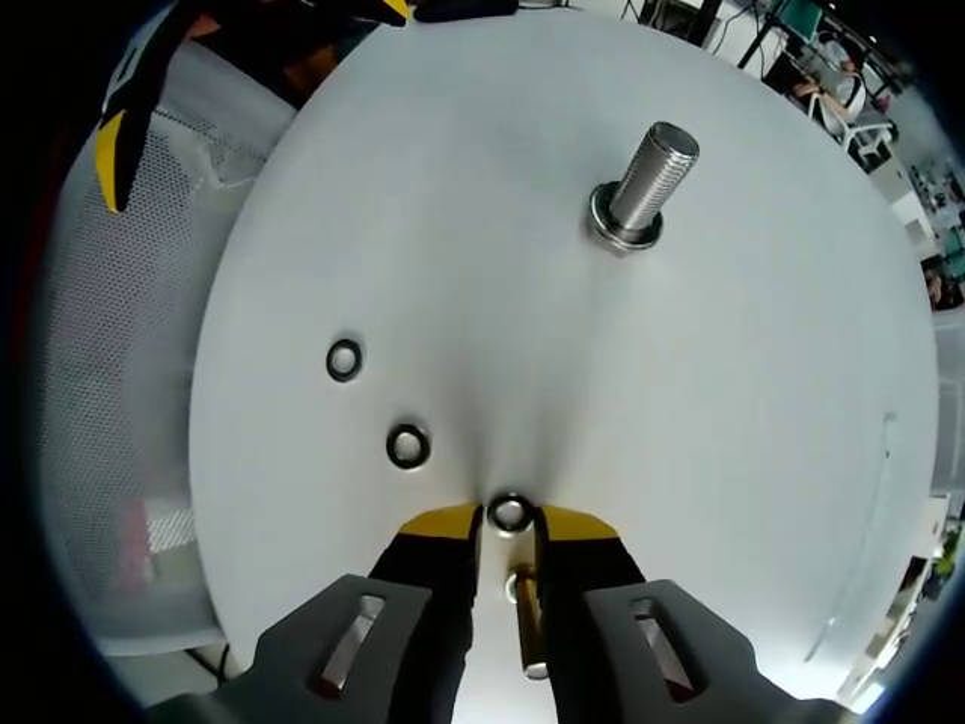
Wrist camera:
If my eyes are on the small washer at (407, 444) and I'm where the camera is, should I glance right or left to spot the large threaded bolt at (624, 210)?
right
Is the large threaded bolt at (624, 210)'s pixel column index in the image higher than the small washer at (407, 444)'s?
yes
